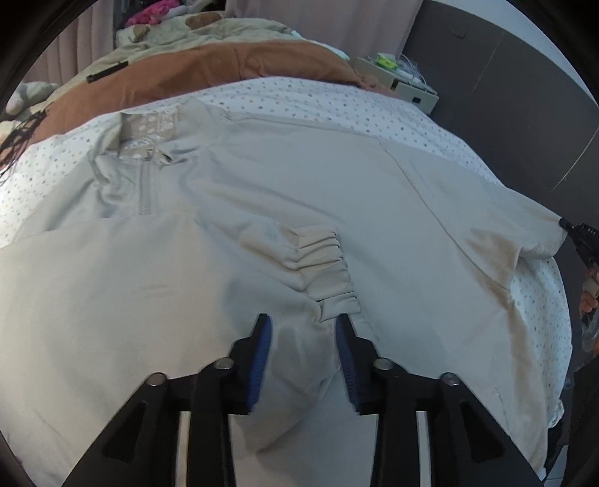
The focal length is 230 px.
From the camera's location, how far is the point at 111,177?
0.611 feet

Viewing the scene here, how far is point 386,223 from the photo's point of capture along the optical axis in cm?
22.6

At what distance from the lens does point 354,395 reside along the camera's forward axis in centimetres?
7.2

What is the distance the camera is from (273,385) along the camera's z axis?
11.7 centimetres

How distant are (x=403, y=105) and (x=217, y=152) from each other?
0.540 metres

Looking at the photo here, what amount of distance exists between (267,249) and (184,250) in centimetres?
7.2

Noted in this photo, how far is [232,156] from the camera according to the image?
24.1 centimetres

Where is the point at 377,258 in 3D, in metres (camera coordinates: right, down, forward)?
(0.069, -0.002, 0.200)

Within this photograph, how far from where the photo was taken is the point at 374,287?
184mm

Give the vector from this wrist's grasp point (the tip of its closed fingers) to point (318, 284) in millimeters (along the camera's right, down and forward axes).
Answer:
(12, -19, 22)

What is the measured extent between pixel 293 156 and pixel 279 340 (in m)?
0.213

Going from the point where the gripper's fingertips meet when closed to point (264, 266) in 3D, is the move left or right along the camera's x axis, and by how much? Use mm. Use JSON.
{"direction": "left", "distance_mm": 25}

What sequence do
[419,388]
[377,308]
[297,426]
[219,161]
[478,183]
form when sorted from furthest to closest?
1. [478,183]
2. [219,161]
3. [377,308]
4. [297,426]
5. [419,388]

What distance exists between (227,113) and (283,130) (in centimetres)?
8.8

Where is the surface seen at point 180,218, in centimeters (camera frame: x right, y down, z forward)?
(-10.9, -3.8, 18.7)

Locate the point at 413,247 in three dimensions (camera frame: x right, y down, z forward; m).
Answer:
(0.115, -0.014, 0.216)

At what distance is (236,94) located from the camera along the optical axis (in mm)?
328

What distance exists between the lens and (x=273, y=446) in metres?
0.110

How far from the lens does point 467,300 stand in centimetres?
19.2

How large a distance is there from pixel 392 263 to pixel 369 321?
64 mm

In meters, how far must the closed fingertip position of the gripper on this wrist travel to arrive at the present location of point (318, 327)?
0.014

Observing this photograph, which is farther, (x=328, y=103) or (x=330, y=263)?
(x=328, y=103)

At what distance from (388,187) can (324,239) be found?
0.151m

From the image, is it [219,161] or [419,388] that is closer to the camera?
[419,388]

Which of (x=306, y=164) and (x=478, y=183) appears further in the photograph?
(x=478, y=183)

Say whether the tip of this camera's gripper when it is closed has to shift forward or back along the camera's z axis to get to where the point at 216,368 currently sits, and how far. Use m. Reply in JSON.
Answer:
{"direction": "back", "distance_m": 0.057}

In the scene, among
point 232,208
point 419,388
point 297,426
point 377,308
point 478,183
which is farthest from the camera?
point 478,183
